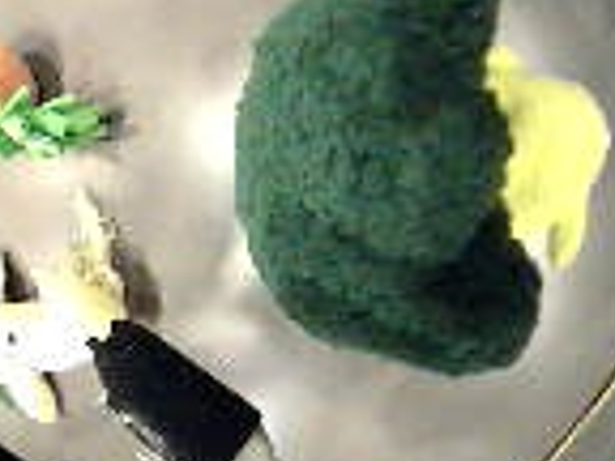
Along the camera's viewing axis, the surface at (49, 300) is 6.0 in out.
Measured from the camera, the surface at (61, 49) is 6.6 in away.
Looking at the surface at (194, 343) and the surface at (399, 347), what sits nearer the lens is the surface at (399, 347).
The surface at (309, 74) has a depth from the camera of 2.9 in.
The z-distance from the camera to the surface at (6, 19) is 6.4 in.
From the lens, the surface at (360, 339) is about 4.0 in away.
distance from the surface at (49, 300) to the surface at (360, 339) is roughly 6.7 in
